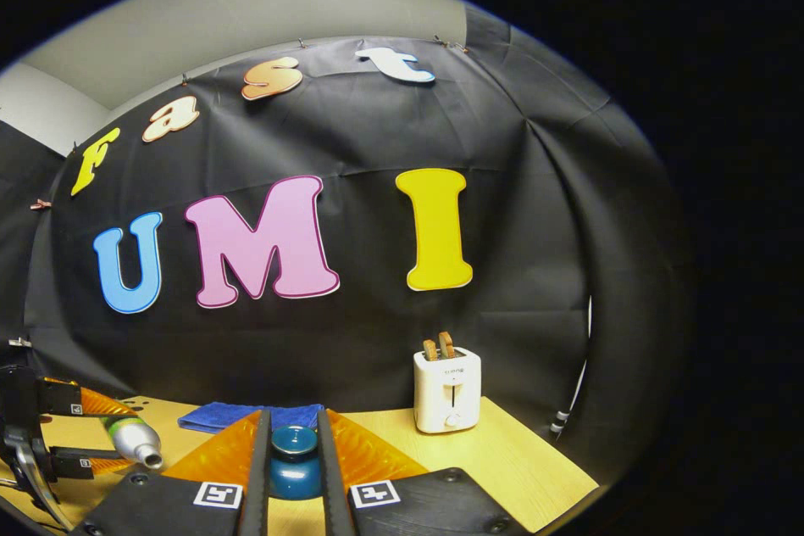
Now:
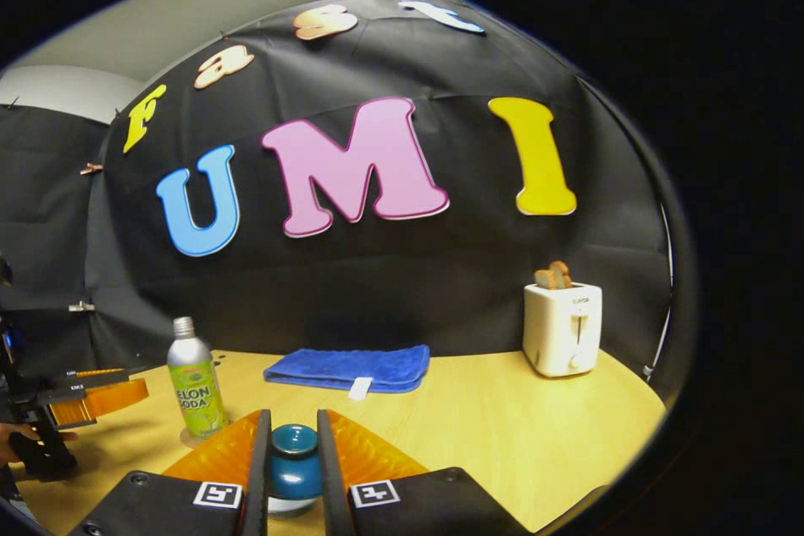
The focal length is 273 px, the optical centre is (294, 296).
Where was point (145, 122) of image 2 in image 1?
[94, 167]
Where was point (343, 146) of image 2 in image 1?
[252, 226]
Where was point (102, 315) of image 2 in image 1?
[37, 352]
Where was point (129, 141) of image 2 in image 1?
[77, 184]
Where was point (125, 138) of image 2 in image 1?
[75, 180]
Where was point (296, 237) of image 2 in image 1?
[207, 307]
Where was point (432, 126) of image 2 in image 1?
[335, 207]
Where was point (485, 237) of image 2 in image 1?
[374, 312]
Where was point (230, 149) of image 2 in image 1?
[158, 217]
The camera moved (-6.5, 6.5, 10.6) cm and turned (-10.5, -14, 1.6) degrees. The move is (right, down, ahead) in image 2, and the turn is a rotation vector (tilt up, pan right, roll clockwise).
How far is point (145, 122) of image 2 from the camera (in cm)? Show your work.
In image 1: (94, 167)
Lens distortion: too large to triangulate
Depth ≈ 92.7 cm
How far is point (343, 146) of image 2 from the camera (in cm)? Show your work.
In image 1: (252, 226)
Lens distortion: too large to triangulate
Depth ≈ 55.6 cm
